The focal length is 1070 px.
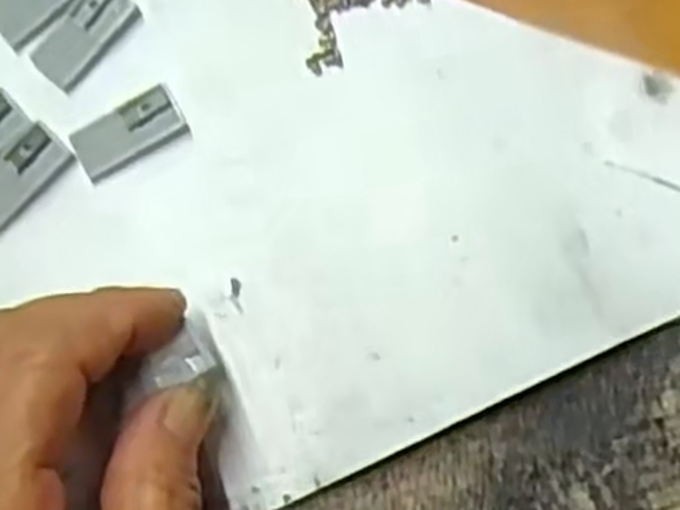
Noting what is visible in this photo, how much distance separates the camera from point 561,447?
0.257 m

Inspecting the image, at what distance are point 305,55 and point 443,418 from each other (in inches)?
3.71

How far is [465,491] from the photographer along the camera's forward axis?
25.5 centimetres

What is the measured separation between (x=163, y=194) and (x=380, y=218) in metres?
0.053

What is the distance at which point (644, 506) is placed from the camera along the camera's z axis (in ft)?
0.838

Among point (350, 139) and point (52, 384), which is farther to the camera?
point (350, 139)

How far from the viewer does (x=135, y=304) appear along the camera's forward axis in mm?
214

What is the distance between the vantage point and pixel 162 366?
231 millimetres

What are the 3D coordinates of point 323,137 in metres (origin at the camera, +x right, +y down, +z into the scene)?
(-0.004, -0.028, 0.264)

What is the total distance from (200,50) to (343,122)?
1.58 inches

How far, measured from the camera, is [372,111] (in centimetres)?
26.6

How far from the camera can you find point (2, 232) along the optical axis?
0.856 feet

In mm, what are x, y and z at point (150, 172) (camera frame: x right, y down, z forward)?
(-47, -20, 264)

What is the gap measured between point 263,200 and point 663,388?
0.343ft

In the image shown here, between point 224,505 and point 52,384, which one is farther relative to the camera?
point 224,505

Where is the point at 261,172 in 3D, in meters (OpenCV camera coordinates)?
(-0.019, -0.020, 0.262)

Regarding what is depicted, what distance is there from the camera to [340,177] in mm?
261

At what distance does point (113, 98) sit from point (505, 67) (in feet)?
0.315

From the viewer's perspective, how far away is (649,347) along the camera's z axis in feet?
0.859

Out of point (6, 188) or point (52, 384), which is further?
point (6, 188)
